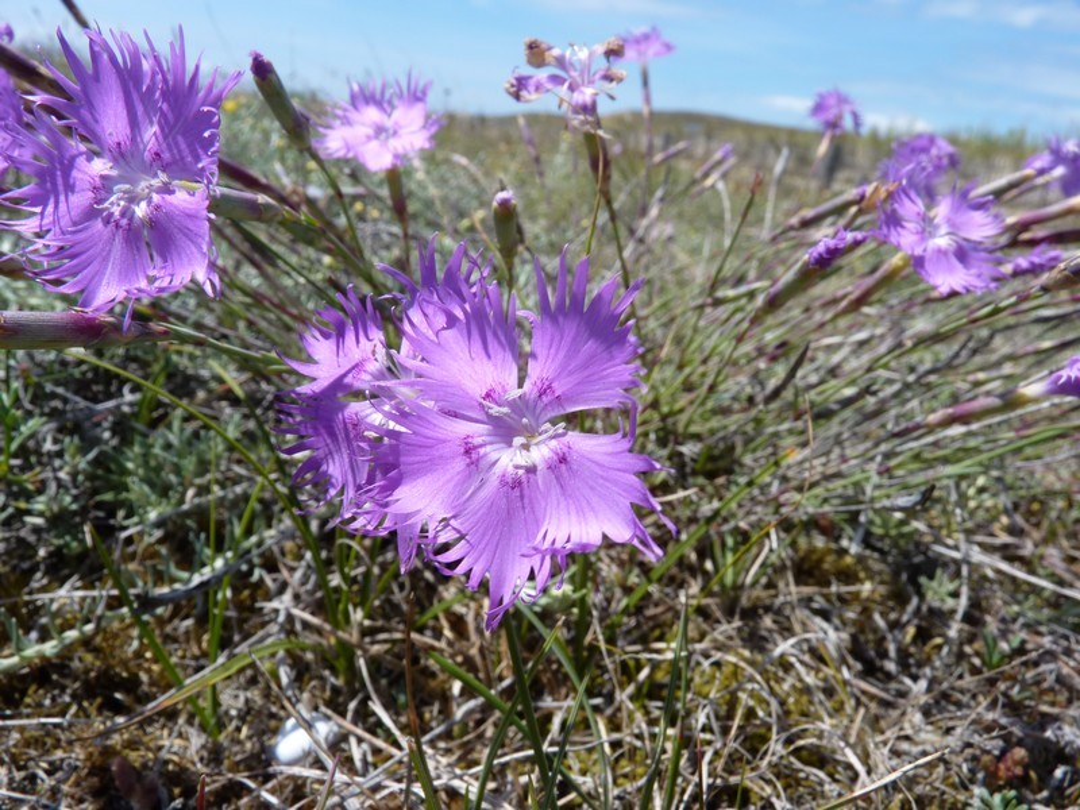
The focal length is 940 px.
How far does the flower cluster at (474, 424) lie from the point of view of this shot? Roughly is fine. 11 centimetres
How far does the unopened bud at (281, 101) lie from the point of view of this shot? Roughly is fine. 13 centimetres
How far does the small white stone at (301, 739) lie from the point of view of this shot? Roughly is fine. 14 centimetres
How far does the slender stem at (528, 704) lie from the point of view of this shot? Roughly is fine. 11 centimetres
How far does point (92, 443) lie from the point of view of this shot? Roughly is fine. 18 centimetres
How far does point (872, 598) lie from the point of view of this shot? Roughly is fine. 18 centimetres
